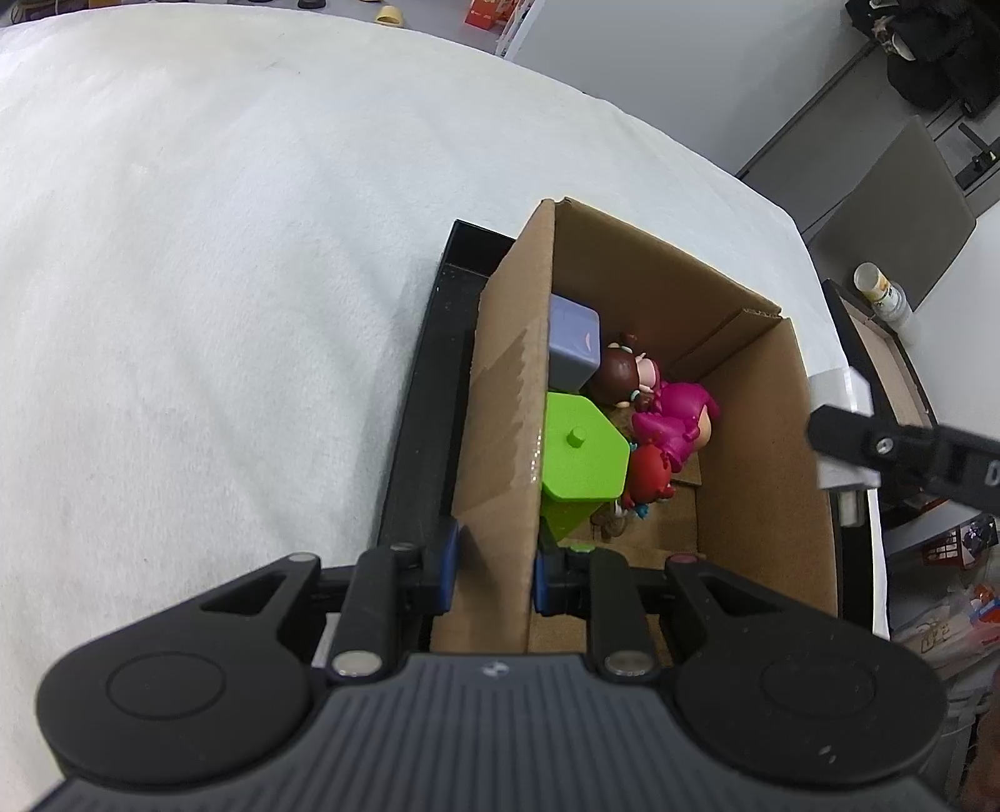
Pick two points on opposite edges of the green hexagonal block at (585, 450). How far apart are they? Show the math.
Physical size ≈ 5.3 cm
Endpoints: (581, 523), (589, 399)
Size in the image = √((589 − 581)² + (523 − 399)²) = 124 px
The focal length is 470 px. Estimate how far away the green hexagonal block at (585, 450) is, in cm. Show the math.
Distance from the camera = focal length × physical size ÷ size in the image = 470 × 5.3 ÷ 124 = 20.1 cm
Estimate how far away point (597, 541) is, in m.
0.222
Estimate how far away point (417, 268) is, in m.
0.264
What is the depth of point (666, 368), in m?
0.274
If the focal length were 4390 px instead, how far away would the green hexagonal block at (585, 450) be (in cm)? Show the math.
Distance from the camera = focal length × physical size ÷ size in the image = 4390 × 5.3 ÷ 124 = 187.6 cm
